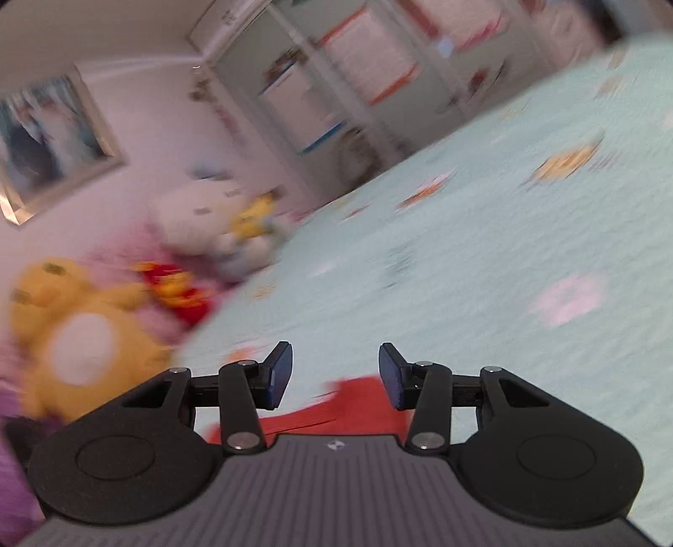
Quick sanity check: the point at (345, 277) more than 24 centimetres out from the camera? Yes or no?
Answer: Yes.
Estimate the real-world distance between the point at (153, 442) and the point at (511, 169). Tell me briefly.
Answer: Straight line: 51.7 centimetres.
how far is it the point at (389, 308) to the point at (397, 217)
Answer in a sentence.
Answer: The distance is about 29.2 centimetres.
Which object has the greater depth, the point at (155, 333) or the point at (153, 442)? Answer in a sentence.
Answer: I'd go with the point at (155, 333).
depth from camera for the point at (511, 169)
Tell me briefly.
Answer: Estimated at 41.5 centimetres.
